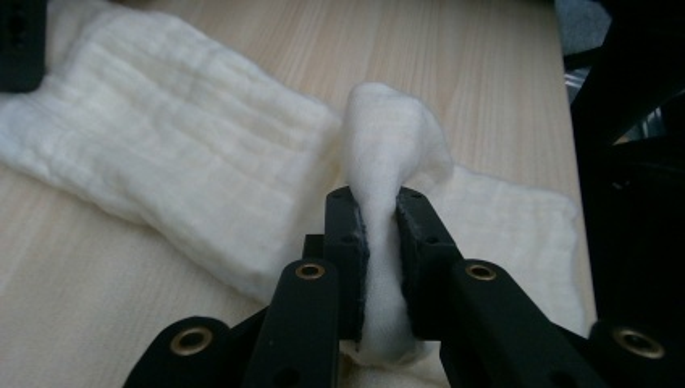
Q: If you stretched a string from the spot at (446, 248) straight to the spot at (388, 138), how long would it be?
A: 44 millimeters
Q: In terms of depth, which comes first from the camera: the spot at (446, 248) or the spot at (191, 83)?
A: The spot at (446, 248)
Q: how far away is the spot at (71, 270) from the spot at (407, 88)
A: 152 millimeters
Q: What's the range from the camera to the spot at (407, 88)?
A: 169 millimeters
